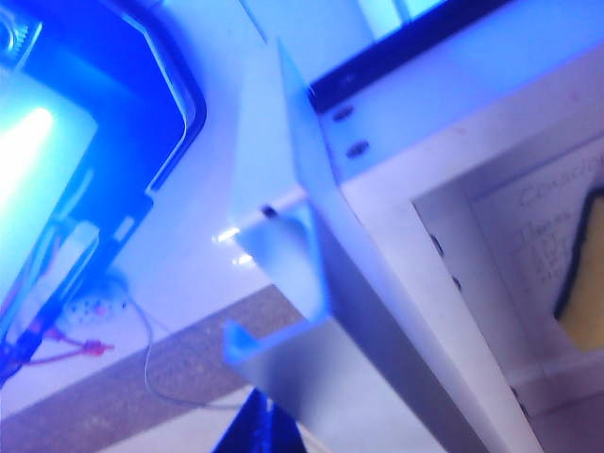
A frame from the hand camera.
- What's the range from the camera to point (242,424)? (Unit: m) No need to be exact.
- About 0.08 m.
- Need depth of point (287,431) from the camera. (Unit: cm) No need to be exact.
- Around 8 cm.
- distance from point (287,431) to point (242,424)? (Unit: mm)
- That's roughly 9 mm.
